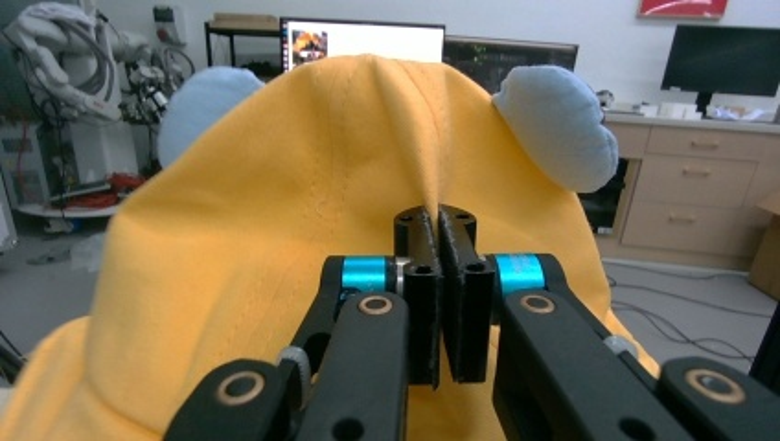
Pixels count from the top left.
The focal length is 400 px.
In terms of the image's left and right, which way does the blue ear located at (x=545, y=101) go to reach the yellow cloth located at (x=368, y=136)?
left

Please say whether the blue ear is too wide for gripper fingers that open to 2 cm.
Yes

